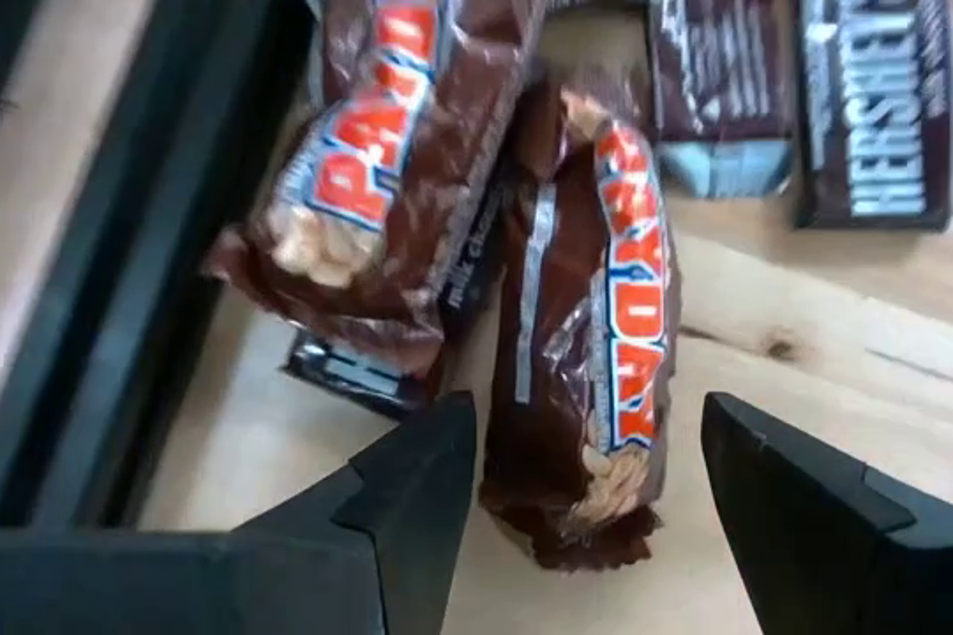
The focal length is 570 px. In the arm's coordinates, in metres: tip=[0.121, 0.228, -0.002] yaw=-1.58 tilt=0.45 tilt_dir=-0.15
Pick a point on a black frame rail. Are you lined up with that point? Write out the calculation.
Black frame rail: at (99, 265)
Spot straight below the gripper: (596, 421)
Gap right in the picture ≈ -0.087 m
Gap up in the picture ≈ 0.027 m
Picture right, in the arm's axes = (cos(yaw), sin(yaw)) = (cos(-1.58), sin(-1.58)) = (-0.009, -1.000)
Picture up, in the arm's axes = (-sin(yaw), cos(yaw)) = (1.000, -0.009)
Move = gap right × picture right + gap up × picture up = -0.087 × (-0.009, -1.000) + 0.027 × (1.000, -0.009) = (0.028, 0.087) m
New position = tip + move = (0.121, 0.228) + (0.028, 0.087) = (0.149, 0.315) m
Distance to move = √(0.028² + 0.087²) = 0.091 m
Lined up (within 0.02 m)? 0.091 ≥ 0.02, so no
